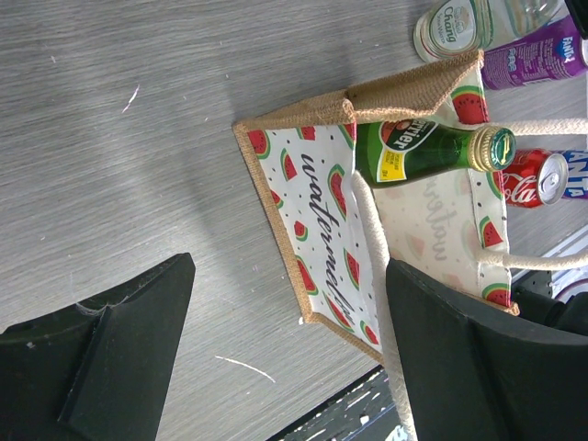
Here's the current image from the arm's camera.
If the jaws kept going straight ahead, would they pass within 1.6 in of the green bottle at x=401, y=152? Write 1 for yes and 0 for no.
0

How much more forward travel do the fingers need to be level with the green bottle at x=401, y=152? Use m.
0.138 m

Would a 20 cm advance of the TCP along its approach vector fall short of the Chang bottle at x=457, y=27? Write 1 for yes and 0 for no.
1

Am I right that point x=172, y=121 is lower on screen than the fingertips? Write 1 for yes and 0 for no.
0

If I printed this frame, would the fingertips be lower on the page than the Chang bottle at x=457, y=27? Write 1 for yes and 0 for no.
1

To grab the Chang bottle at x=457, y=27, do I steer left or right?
Right

